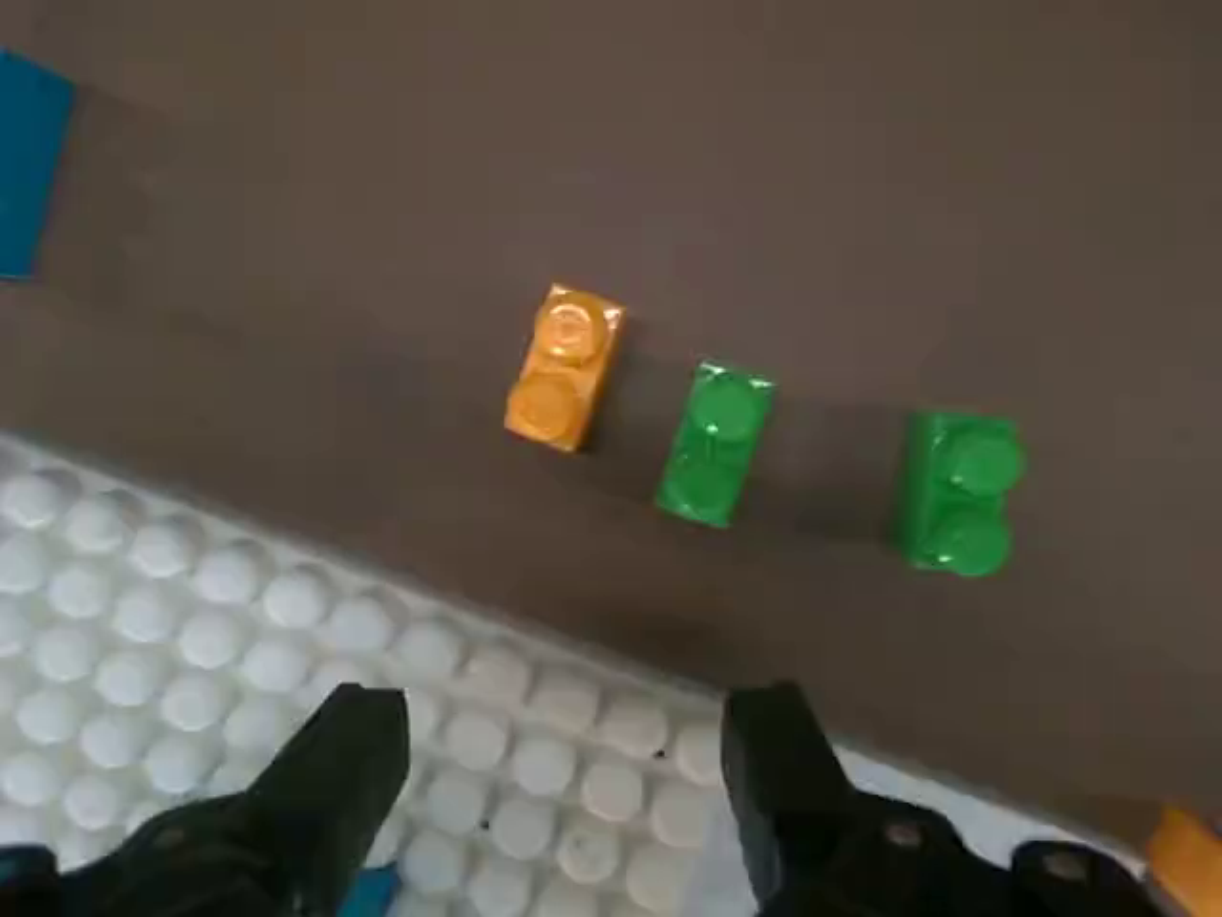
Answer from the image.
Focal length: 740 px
The orange block width? Answer: 3.4 cm
What length does the orange block have? Answer: 5.9 cm
